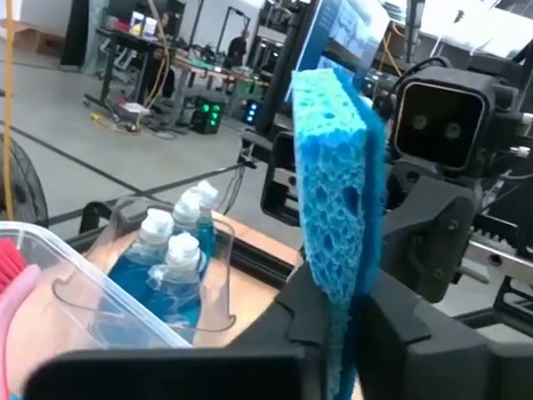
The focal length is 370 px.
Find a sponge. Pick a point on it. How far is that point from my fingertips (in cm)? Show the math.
Where the fingertips would meet: pixel (330, 266), depth ≈ 11.0 cm
Sponge: pixel (340, 127), depth ≈ 6.8 cm
Ahead = object depth - fingertip depth = 6.8 - 11.0 = -4.2 cm
Right of the fingertips ≈ -0.2 cm
Down from the fingertips ≈ -3.3 cm
Straight-line distance = sqrt(ahead^2 + right^2 + down^2) = sqrt((-4.2)^2 + (-0.2)^2 + (-3.3)^2) = 5.3 cm
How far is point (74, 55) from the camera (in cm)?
513.1
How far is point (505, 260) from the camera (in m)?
0.17
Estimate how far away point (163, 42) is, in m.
4.24
